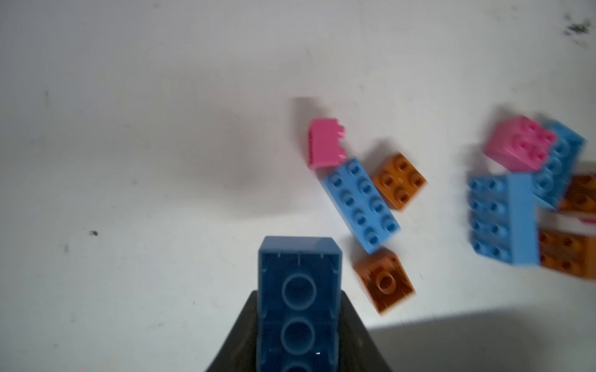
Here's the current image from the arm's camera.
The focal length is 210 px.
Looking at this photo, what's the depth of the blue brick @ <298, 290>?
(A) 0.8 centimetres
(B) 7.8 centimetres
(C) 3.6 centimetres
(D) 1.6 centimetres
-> B
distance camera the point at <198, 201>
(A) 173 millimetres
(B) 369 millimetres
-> A
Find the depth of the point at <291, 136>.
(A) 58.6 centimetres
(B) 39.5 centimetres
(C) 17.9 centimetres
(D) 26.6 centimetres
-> C
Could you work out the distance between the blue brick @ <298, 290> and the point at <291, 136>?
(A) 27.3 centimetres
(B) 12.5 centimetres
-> B
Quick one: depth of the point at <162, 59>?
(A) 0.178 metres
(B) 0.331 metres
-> A
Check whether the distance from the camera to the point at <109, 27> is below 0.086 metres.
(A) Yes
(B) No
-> B
